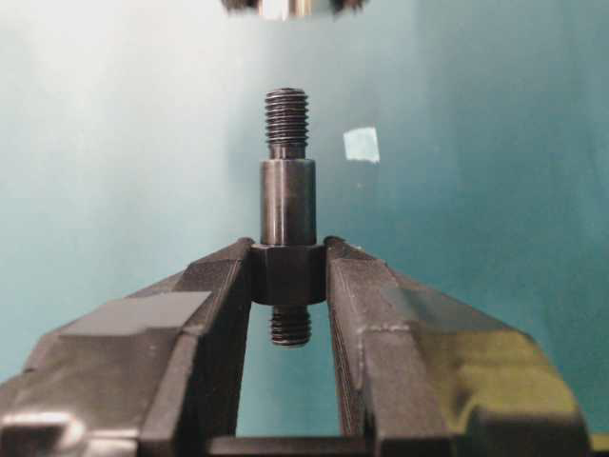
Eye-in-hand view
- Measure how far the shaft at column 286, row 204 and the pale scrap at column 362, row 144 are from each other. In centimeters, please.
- In the real scene, the shaft at column 286, row 204 and the pale scrap at column 362, row 144 are separated by 6 centimetres, point to point.
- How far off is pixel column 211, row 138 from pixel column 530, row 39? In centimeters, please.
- Measured in 3D, the distance from pixel column 530, row 39 to pixel column 211, row 138 is 11 centimetres.
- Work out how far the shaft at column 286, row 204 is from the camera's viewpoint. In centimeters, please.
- The z-distance from the camera to the shaft at column 286, row 204 is 15 centimetres.
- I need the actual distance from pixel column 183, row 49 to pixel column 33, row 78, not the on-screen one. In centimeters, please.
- A straight line from pixel column 183, row 49 to pixel column 33, row 78 would be 5 centimetres long.
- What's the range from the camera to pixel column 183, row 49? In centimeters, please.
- In this image, the depth of pixel column 183, row 49 is roughly 21 centimetres.
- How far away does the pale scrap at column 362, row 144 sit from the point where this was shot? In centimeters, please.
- Along the camera's viewing axis, the pale scrap at column 362, row 144 is 20 centimetres out.
